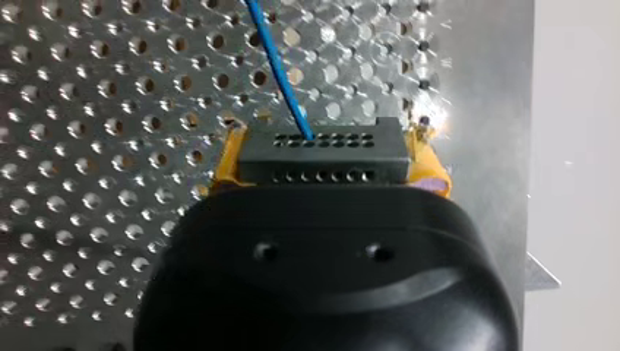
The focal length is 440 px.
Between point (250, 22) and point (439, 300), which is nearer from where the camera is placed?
point (439, 300)

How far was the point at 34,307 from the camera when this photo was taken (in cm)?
26.0

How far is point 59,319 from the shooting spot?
0.26 m

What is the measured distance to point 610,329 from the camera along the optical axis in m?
0.31

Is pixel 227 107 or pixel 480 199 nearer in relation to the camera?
pixel 227 107

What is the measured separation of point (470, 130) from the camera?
251mm

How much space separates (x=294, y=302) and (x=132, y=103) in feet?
0.68

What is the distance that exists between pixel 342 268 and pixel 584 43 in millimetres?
255

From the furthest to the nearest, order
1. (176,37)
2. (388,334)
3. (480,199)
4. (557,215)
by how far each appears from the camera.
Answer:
1. (557,215)
2. (480,199)
3. (176,37)
4. (388,334)

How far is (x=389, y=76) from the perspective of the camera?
0.24 metres

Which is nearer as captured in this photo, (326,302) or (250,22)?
(326,302)

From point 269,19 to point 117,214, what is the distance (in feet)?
0.45

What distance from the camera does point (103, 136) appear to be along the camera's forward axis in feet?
0.79

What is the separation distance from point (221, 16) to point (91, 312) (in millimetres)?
187

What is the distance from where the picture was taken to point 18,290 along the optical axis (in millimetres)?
257

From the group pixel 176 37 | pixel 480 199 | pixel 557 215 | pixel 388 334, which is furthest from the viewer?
pixel 557 215

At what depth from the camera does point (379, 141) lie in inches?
4.40

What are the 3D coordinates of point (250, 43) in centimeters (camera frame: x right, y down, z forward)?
(-3.1, -7.3, 23.4)

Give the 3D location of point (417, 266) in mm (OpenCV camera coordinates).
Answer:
(17, 13, 68)

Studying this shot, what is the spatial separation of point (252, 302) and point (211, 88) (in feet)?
0.63

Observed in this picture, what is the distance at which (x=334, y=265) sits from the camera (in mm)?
68

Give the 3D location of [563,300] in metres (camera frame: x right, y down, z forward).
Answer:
(0.173, 0.082, 0.299)

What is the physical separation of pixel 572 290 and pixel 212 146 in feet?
0.84
